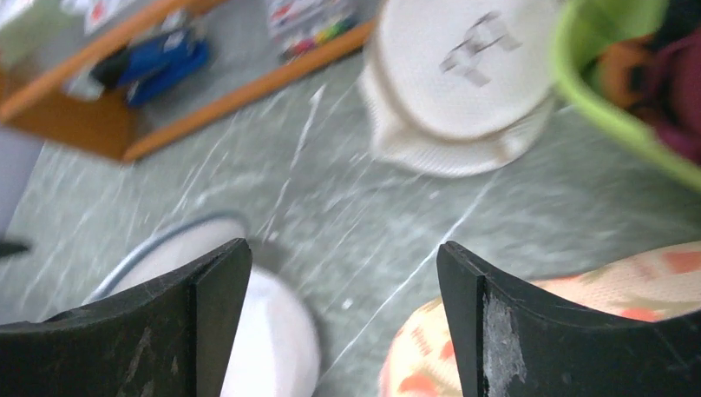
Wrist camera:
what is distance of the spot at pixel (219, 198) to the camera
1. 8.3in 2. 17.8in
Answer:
2.
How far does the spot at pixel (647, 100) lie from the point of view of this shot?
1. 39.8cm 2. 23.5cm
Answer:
2.
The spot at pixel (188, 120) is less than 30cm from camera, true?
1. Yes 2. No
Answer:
2.
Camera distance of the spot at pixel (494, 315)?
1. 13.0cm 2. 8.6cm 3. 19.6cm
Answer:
2.
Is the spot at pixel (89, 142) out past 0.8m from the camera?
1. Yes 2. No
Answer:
2.
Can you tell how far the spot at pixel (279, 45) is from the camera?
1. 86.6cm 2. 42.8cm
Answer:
2.
